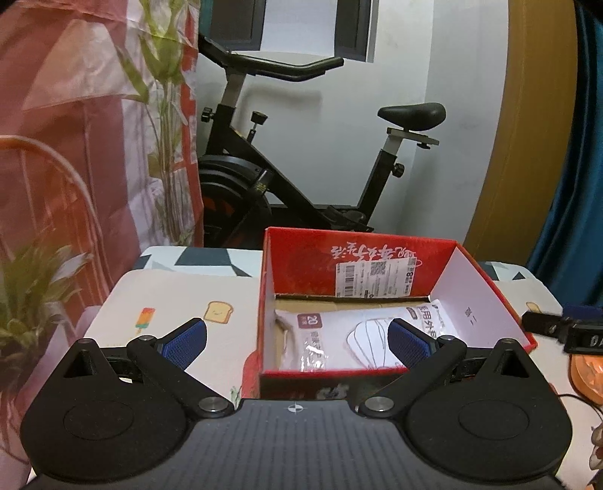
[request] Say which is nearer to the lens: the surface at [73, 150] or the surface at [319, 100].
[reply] the surface at [73, 150]
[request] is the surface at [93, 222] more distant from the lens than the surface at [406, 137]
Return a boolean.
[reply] false
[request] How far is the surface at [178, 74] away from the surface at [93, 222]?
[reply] 44.1 centimeters
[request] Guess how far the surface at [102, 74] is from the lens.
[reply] 27.5 centimeters
